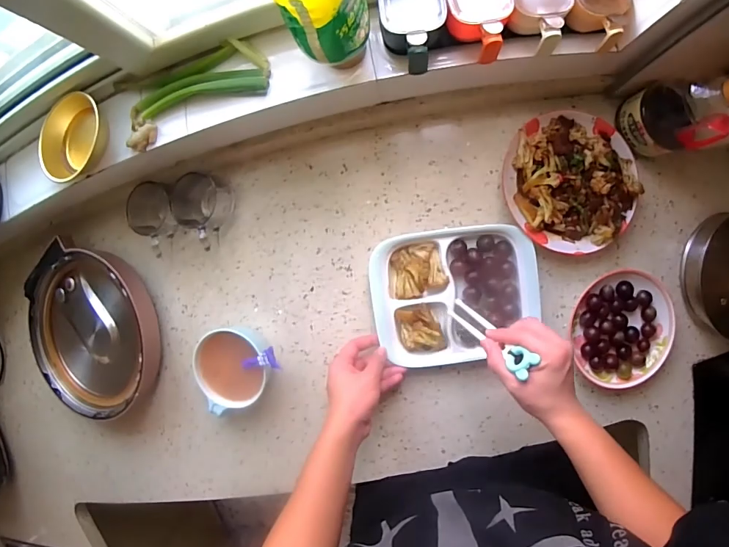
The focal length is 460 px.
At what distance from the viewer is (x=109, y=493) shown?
0.727 meters

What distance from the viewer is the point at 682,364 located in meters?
0.608

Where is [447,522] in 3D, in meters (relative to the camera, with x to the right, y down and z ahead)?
(0.074, 0.246, 0.394)

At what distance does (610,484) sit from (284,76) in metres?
0.592

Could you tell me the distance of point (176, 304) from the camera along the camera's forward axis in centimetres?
69.3

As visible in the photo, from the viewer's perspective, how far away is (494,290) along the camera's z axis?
2.023ft

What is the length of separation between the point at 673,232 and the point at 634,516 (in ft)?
1.490

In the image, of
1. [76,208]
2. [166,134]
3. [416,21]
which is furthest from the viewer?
[76,208]

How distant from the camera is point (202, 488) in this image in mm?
712

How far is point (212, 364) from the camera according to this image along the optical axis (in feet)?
2.093

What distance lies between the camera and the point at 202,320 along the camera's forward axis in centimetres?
68.7

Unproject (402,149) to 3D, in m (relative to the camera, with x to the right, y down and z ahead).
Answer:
(0.050, -0.176, 0.630)

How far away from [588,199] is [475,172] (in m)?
0.165

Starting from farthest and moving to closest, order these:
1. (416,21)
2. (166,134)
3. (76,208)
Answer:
(76,208), (166,134), (416,21)

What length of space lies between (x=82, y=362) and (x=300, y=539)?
20.58 inches

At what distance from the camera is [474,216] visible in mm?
631

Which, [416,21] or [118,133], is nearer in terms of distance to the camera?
[416,21]

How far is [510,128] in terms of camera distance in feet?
2.015

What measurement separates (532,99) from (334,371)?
47.7 centimetres

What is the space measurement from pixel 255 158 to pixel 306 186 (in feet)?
0.295

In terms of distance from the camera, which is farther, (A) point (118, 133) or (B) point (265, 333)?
(B) point (265, 333)

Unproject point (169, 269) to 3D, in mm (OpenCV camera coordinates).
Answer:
(-320, -9, 690)
